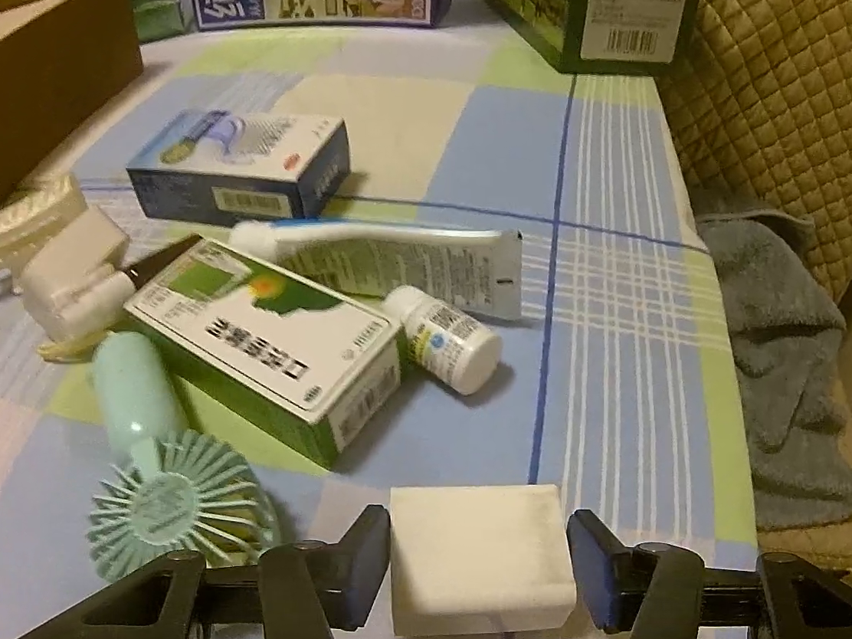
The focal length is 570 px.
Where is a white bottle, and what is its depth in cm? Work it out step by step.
Pixel: (450, 337)
Opposite edges: (381, 304), (493, 373)
Span in the image = √((493 - 381)² + (373 - 304)²) = 132 px
Physical span ≈ 5.3 cm
Distance from the camera = focal length · physical span / span in the image = 570 · 5.3 / 132 = 22.9 cm
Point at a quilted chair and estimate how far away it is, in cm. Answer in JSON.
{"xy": [811, 77], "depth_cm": 53.4}
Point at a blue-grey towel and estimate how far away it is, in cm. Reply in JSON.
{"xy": [780, 345], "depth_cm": 59.7}
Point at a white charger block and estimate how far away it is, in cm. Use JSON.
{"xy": [481, 567], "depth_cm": 13.4}
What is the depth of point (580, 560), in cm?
12.3
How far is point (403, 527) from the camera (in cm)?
14.1
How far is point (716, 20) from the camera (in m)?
0.51
